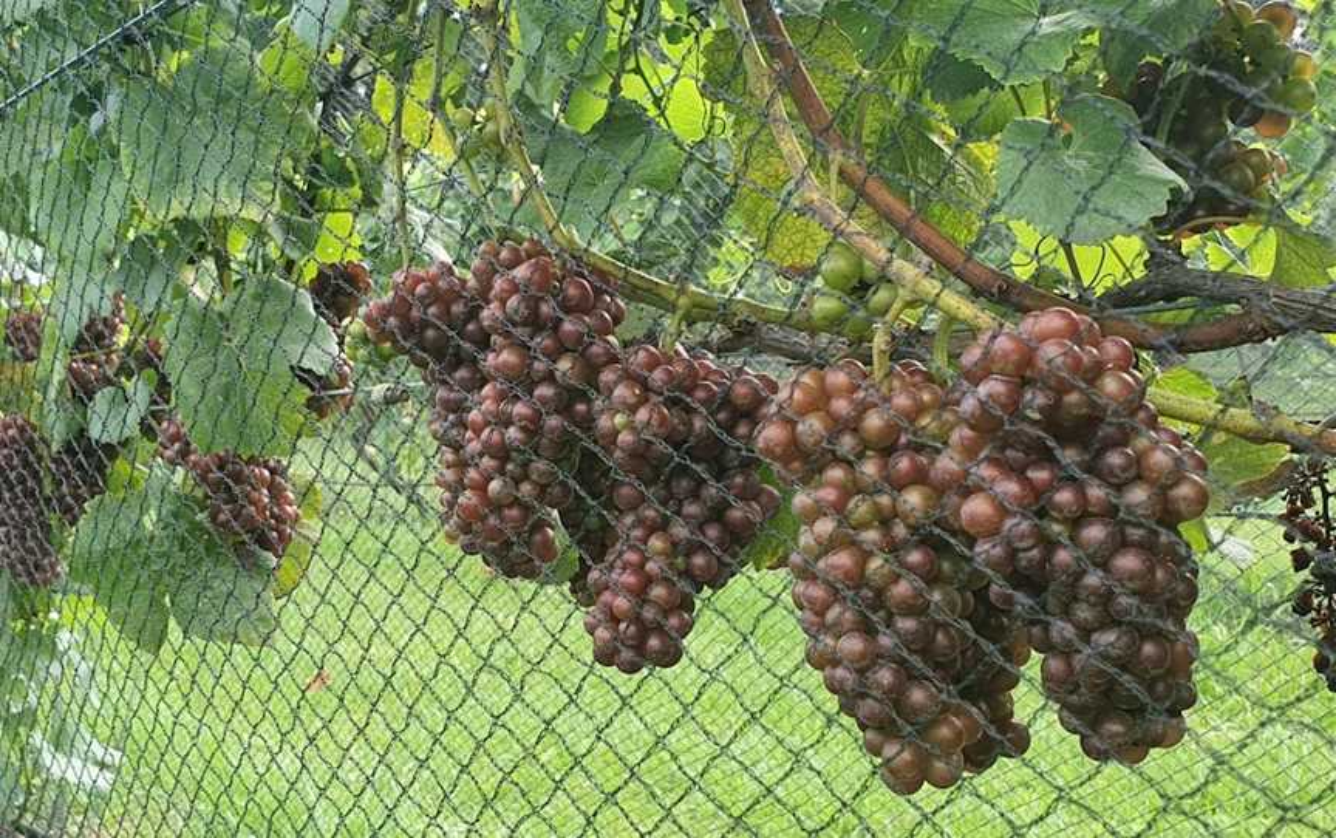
[request] How far does the camera sit from the grape bunch near [1083, 524]?
[reply] 80.5 centimeters
[request] Straight-line distance, the point at [226, 45] to the grape bunch near [1083, 524]?
[reply] 71.3 centimeters
[request] Is the point at [851, 563] further back in the scene than the point at [226, 45]? True or false?
[reply] False
[request] Looking at this photo, what's the depth of the green leaf near [207, 138]?
[reply] 129.6 centimeters
[request] Find the depth of the point at [194, 42].
[reply] 135.6 centimeters
